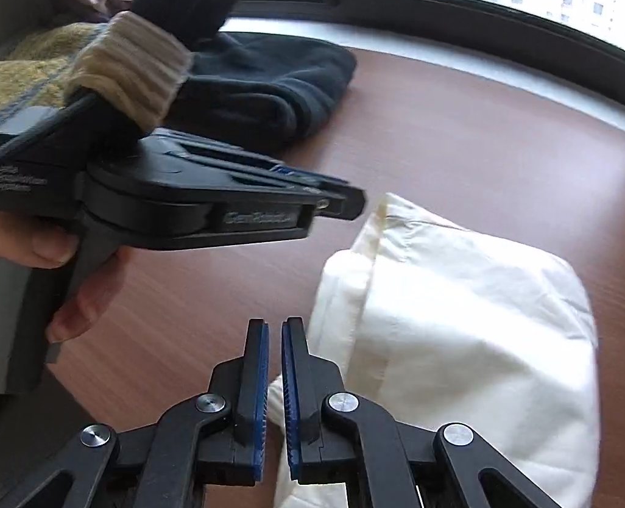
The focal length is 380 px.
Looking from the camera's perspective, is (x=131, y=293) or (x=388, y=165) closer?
(x=131, y=293)

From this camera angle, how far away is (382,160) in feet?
1.20

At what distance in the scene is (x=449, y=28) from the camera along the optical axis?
1.874 feet

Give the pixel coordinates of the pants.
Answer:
[470, 345]

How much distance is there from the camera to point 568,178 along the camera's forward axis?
34.9 cm

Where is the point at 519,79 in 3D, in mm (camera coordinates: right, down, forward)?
(347, -272, 502)

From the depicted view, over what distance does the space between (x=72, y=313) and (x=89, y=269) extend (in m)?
0.02

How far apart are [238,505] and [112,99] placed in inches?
8.49

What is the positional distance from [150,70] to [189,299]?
0.21 m

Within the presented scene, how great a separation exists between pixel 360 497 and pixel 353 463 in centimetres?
1.1

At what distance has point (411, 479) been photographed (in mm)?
59

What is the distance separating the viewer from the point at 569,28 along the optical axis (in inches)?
18.10

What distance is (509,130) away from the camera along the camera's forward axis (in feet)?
1.32

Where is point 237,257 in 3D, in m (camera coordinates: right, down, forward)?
(-0.059, 0.003, 0.295)

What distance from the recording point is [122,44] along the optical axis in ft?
0.28

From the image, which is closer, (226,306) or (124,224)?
(124,224)

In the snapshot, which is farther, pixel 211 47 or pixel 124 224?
pixel 211 47

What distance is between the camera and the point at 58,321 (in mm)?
123
